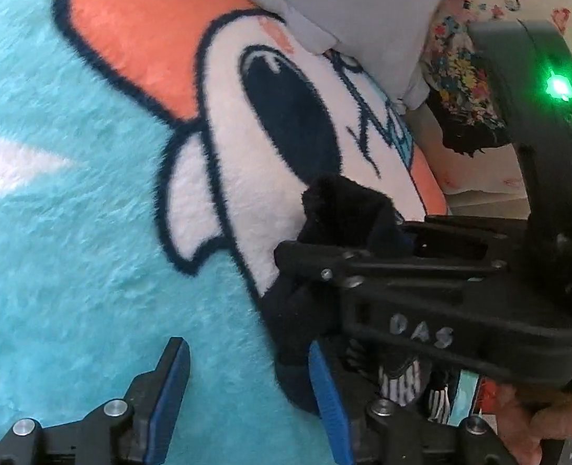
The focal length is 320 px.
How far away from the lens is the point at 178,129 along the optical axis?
0.14m

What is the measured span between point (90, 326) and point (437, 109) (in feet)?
1.28

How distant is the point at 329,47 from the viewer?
0.25 metres

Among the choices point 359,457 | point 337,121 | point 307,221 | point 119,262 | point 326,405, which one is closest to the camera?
point 359,457

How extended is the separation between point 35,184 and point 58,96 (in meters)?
0.04

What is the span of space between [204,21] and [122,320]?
171 mm

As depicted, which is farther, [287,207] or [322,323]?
[287,207]

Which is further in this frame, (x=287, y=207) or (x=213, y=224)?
(x=287, y=207)

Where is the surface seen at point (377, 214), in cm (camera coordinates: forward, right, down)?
(15.8, 4.6, -0.9)

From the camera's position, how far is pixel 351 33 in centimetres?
24.5

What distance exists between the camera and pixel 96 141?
10.6 centimetres

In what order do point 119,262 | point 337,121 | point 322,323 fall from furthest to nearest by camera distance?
point 337,121
point 322,323
point 119,262

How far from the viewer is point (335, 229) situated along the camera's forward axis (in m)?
0.17

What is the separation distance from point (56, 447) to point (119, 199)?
9.0cm

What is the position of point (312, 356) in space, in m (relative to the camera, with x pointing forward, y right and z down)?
(0.110, 0.010, 0.044)

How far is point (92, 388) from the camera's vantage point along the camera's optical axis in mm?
89

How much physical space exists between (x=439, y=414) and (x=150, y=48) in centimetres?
37.0

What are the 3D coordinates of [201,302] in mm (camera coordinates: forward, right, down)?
(131, -36, 29)

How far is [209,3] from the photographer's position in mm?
167

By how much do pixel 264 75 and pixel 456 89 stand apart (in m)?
0.23

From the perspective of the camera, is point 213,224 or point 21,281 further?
point 213,224

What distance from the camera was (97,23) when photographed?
0.357 ft

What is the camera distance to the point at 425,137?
38.8 cm
